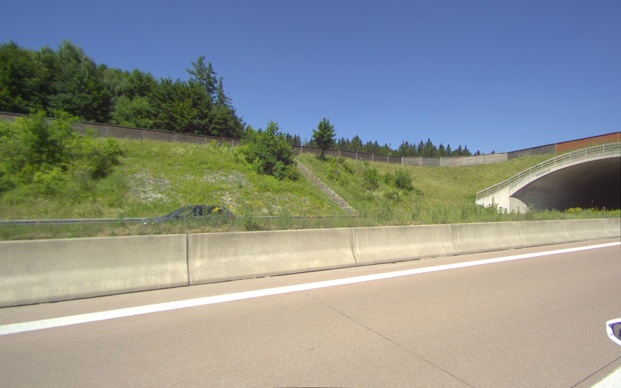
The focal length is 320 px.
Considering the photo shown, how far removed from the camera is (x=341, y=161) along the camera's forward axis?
5011cm

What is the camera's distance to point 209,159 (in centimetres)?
3873

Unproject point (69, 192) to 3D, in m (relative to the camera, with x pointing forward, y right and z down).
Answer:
(23.82, -18.20, -0.26)

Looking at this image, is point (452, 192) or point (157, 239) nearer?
point (157, 239)

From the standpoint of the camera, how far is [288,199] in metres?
34.5

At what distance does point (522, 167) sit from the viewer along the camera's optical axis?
53402mm

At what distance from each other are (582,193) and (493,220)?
7118cm

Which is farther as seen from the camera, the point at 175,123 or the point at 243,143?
the point at 175,123

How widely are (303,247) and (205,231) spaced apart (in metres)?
1.96

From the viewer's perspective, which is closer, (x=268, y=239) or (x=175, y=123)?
(x=268, y=239)

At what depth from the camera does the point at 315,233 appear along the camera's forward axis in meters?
6.78

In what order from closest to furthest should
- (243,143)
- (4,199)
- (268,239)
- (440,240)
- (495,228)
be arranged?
(268,239) < (440,240) < (495,228) < (4,199) < (243,143)

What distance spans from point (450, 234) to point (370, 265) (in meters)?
3.45

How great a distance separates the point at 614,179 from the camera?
65.5 metres

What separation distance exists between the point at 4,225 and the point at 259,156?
35967mm

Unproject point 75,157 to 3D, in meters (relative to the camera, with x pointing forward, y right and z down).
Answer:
(29.51, -22.02, -3.42)

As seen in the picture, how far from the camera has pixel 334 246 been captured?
699 cm

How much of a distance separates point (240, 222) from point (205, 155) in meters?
35.2

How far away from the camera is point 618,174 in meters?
63.0

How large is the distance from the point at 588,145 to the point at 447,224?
5657 cm

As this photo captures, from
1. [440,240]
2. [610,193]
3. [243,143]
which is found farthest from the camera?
[610,193]

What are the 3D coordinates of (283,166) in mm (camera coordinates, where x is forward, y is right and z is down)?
(40655, -3697, -3646)

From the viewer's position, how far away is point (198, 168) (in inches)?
1419
